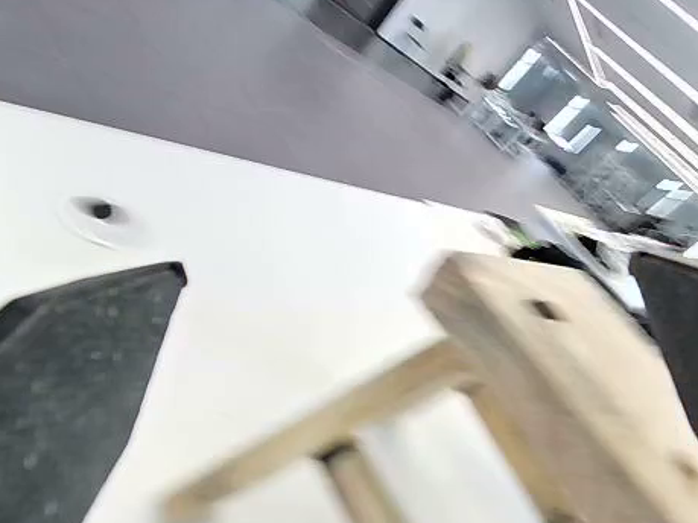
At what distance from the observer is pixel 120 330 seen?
0.078 metres

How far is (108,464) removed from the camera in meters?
0.076

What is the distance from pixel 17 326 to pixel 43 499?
2.2 centimetres

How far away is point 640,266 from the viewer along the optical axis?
9.1 centimetres

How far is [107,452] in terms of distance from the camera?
7.6 cm

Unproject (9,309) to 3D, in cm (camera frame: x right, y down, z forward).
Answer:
(-4.3, 0.6, 6.1)

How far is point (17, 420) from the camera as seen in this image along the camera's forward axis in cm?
5.7

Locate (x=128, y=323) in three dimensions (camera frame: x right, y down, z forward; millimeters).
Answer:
(-37, 10, 80)

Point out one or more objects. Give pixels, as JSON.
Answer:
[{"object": "stool", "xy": [542, 362]}]

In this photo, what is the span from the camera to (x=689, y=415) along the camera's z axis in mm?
79

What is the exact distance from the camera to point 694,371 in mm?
76

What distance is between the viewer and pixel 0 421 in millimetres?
54
